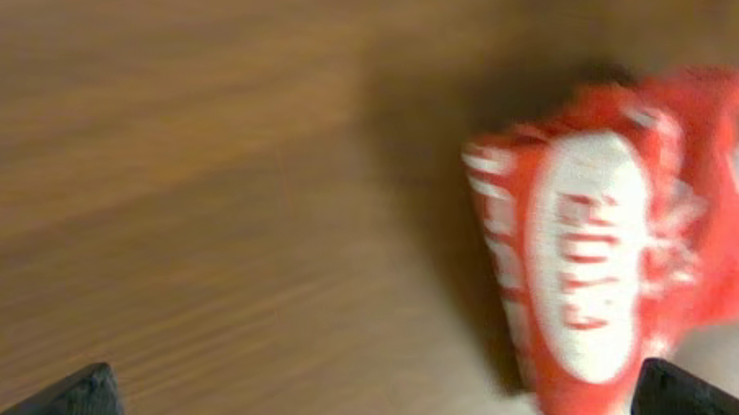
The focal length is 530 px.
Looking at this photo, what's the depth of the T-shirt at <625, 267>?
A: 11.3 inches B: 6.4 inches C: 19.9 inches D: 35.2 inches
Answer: A
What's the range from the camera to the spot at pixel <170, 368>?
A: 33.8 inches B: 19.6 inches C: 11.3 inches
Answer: C
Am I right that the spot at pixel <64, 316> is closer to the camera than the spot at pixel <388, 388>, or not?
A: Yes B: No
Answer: A
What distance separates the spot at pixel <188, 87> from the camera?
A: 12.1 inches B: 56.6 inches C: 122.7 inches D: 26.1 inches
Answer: A
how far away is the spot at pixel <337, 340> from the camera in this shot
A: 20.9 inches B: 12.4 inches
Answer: B
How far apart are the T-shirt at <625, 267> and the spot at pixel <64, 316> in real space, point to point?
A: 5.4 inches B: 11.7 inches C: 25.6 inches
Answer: B
